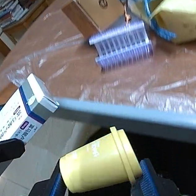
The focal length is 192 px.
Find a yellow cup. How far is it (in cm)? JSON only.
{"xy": [99, 168], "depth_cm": 10.2}
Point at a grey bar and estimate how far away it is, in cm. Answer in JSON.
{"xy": [163, 120], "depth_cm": 14.9}
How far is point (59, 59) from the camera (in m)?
0.274
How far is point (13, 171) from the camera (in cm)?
127.0
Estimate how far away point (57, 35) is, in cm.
32.1
